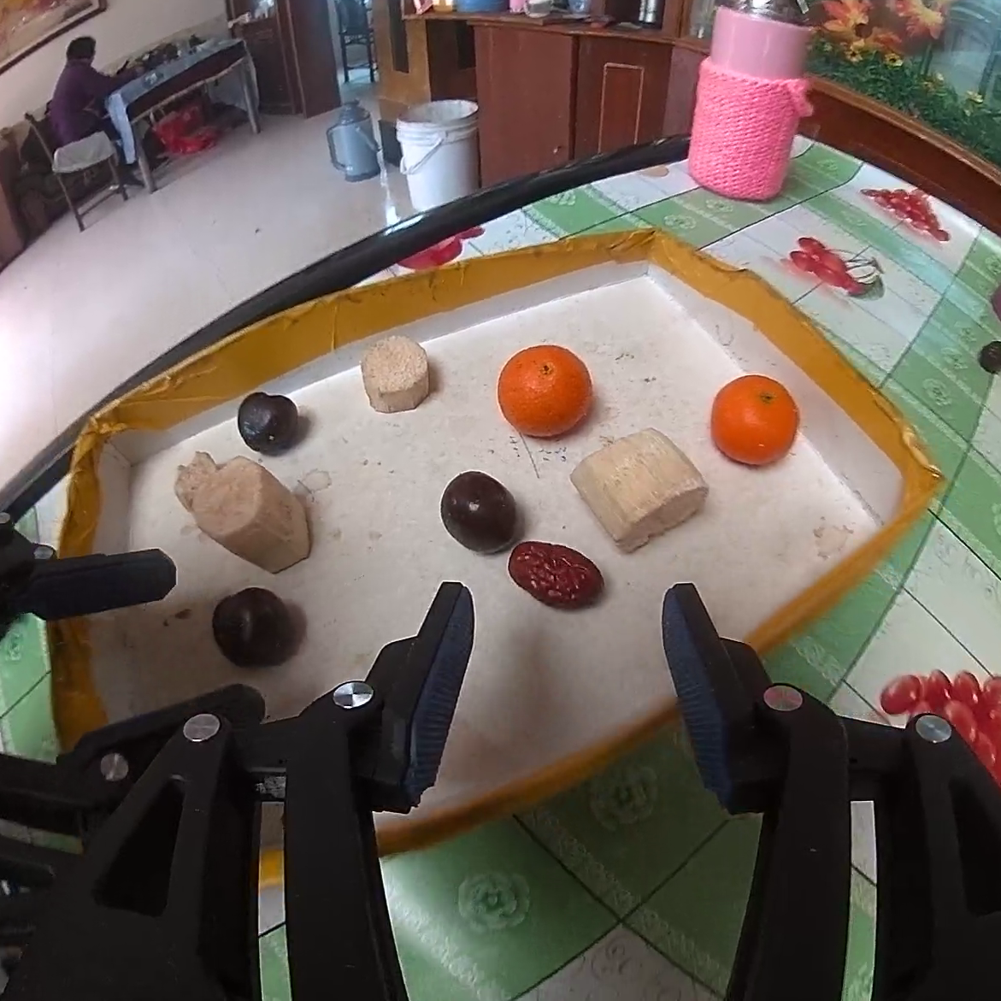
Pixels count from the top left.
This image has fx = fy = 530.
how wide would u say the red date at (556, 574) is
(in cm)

2.0 cm

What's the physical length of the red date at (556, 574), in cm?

3.2 cm

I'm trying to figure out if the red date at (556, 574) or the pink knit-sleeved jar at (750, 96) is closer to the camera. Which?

The red date

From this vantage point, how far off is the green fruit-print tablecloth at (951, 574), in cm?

17.3 cm

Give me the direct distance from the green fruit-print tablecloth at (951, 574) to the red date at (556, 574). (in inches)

6.6 in

